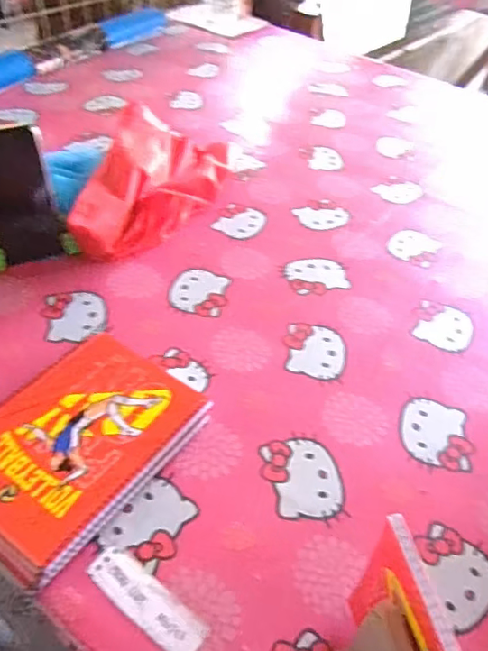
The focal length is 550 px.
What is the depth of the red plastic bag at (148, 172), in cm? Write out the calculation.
Opposite edges: (161, 120), (89, 258)
True span ~ 22.3 cm
Span in pixels = sqrt((161 - 89)**2 + (258 - 120)**2) = 156 px
Distance = focal length * true span / span in pixels = 550 * 22.3 / 156 = 78.6 cm
